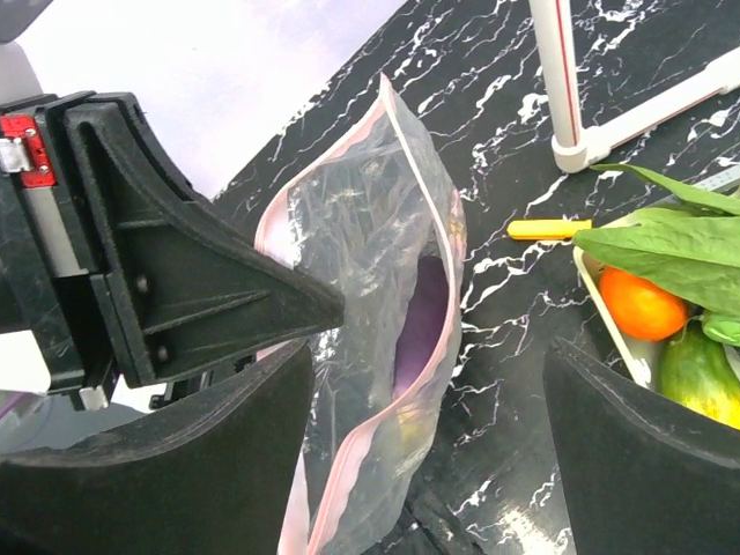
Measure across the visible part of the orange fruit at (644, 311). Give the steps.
Actual span ≈ 6.8 cm
Edges: (598, 288), (680, 329)
Span in pixels = √((680 − 598)² + (329 − 288)²) = 92 px
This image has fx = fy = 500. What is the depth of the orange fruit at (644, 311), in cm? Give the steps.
Distance from the camera = focal length × actual span ÷ span in pixels = 500 × 6.8 ÷ 92 = 37.0 cm
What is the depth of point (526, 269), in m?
0.505
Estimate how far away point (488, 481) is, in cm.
45.5
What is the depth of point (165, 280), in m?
0.185
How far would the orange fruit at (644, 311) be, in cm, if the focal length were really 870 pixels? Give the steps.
Distance from the camera = focal length × actual span ÷ span in pixels = 870 × 6.8 ÷ 92 = 64.3 cm
